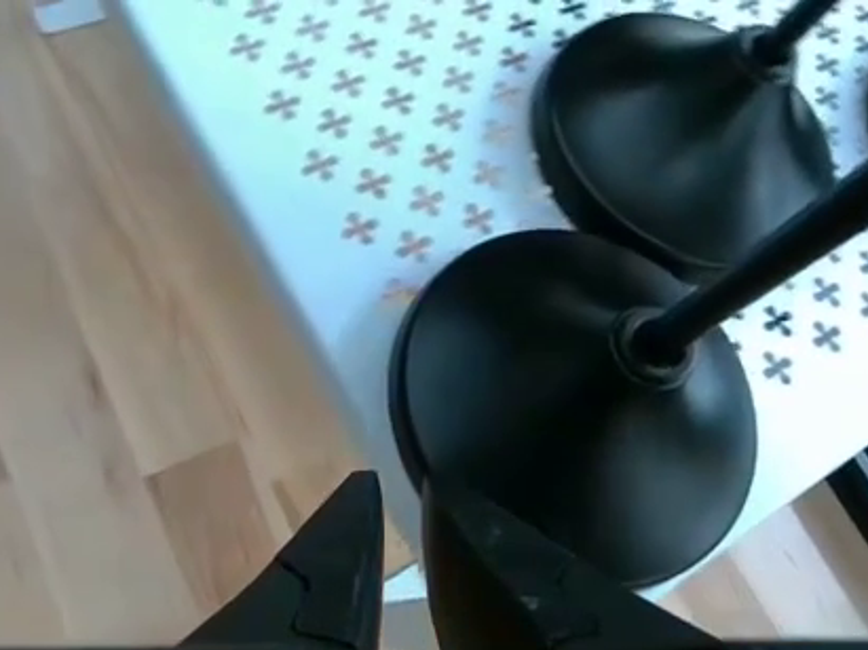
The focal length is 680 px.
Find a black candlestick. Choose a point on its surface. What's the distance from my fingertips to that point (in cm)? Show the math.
Where the fingertips would meet: at (413, 498), depth ≈ 10.9 cm
Black candlestick: at (678, 136), depth ≈ 14.0 cm
Ahead = object depth - fingertip depth = 14.0 - 10.9 = 3.1 cm
Right of the fingertips ≈ 5.8 cm
Down from the fingertips ≈ -6.9 cm
Distance = sqrt(ahead^2 + right^2 + down^2) = sqrt(3.1^2 + 5.8^2 + (-6.9)^2) = 9.5 cm
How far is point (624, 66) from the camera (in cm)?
14.6
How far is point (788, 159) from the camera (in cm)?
14.2
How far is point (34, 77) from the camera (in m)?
0.312
